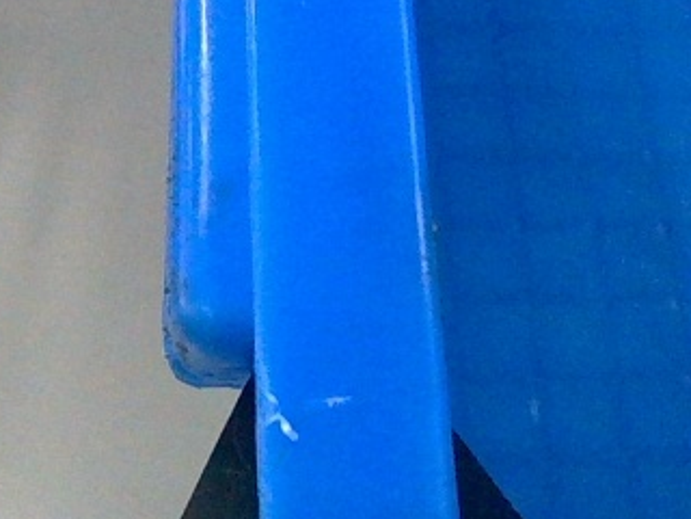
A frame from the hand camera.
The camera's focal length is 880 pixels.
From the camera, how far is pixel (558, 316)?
Looks like 24.5 cm.
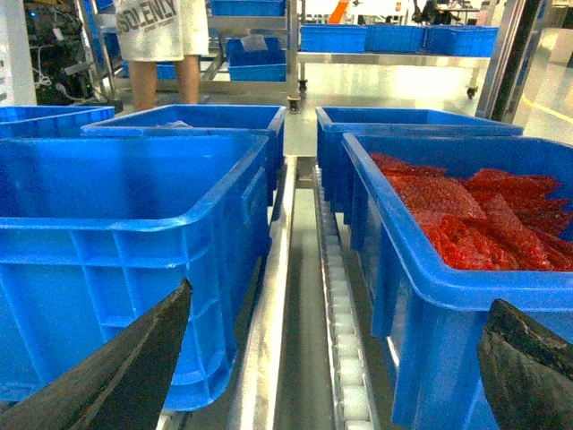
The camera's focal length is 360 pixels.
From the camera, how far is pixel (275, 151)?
Looks like 67.7 cm.
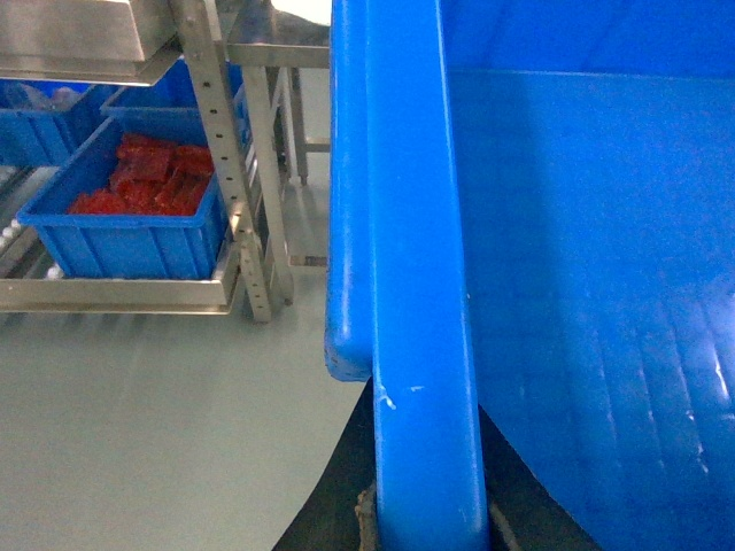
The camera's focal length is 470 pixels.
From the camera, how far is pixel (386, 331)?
Looks like 6.9 cm.
